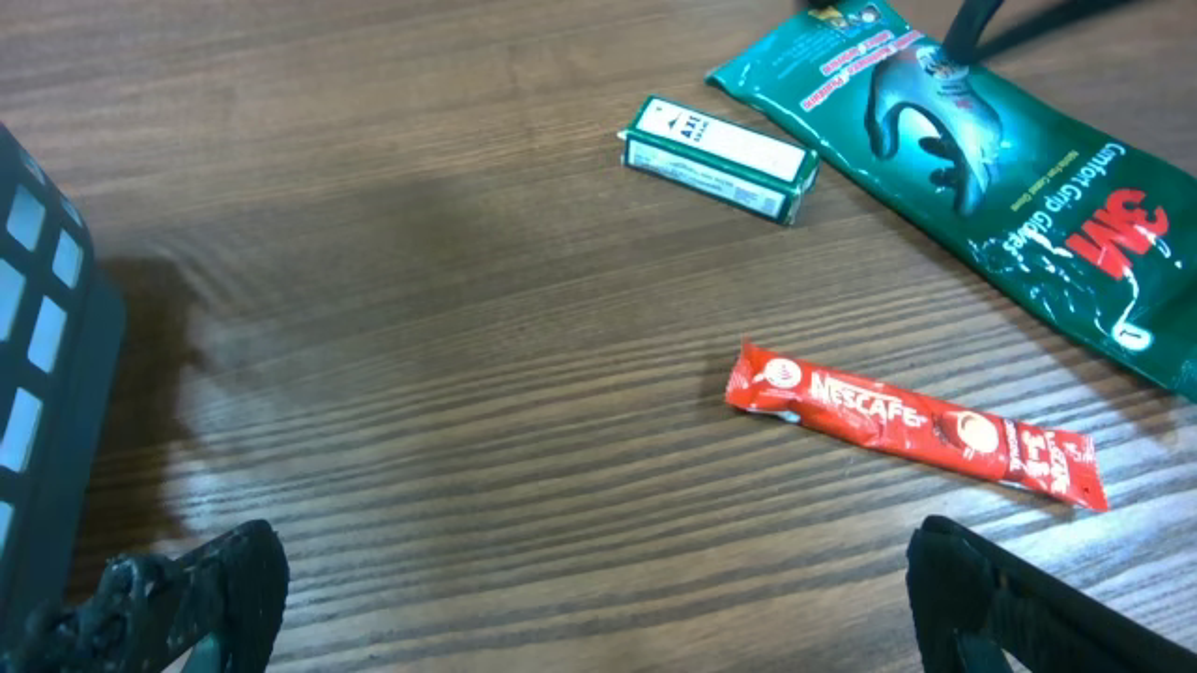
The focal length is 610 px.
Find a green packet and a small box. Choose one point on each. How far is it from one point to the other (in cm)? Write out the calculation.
Green packet: pixel (1053, 206), depth ≈ 30.2 cm
Small box: pixel (700, 150), depth ≈ 30.0 cm
Difference across the image ≈ 18.0 cm
Depth difference = 30.2 - 30.0 = 0.2 cm
Distance = √(difference across the image² + depth difference²) = √(18.0² + 0.2²) = 18.0 cm
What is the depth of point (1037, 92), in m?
0.367
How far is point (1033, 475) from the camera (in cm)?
23.9
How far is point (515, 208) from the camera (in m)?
0.310
